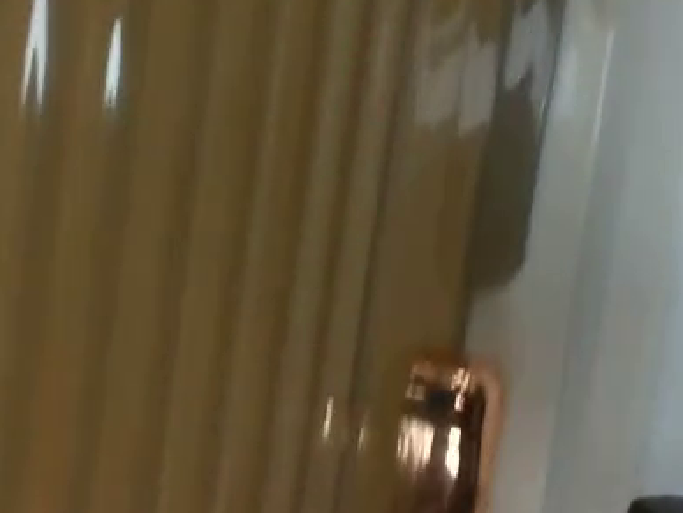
What is the distance between the camera and point (565, 240) in cm? Reply in plain English.
=> Point (565, 240) is at a depth of 30.0 cm.
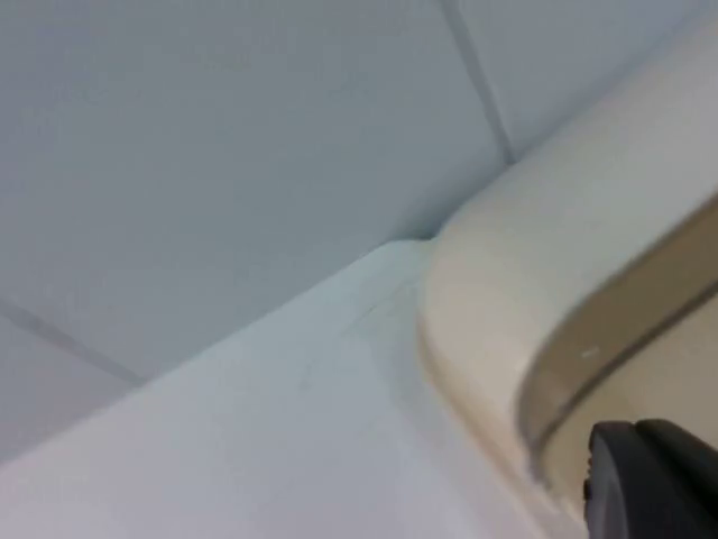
What is the distance between the camera and point (432, 37) in cm? Reply in plain English.
=> Point (432, 37) is at a depth of 48.1 cm.
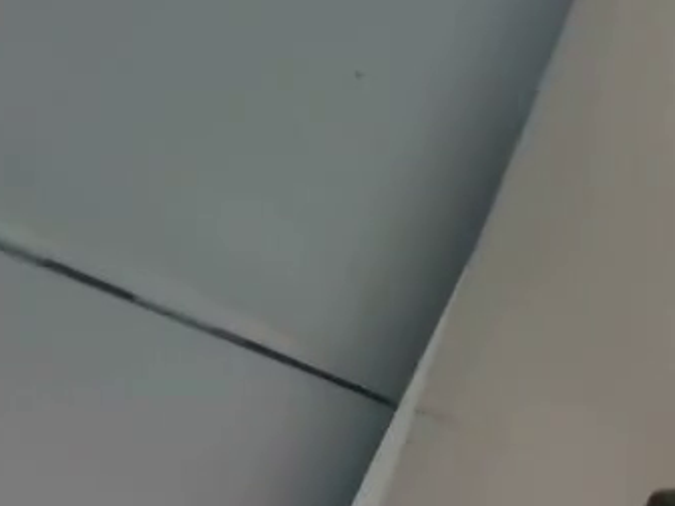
What is the distance between the camera and point (47, 288) in cm? Reply in plain English.
=> Point (47, 288) is at a depth of 39.2 cm.
